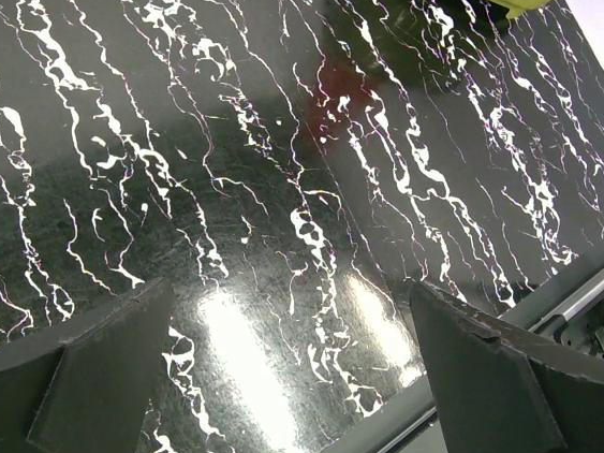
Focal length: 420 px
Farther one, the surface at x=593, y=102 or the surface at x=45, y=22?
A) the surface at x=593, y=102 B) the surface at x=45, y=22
A
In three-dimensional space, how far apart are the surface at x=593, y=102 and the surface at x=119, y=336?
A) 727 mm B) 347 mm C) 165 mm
A
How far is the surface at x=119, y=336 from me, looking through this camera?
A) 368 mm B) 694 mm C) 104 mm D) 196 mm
C
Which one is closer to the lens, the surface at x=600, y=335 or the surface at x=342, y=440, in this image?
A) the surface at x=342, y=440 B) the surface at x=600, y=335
A
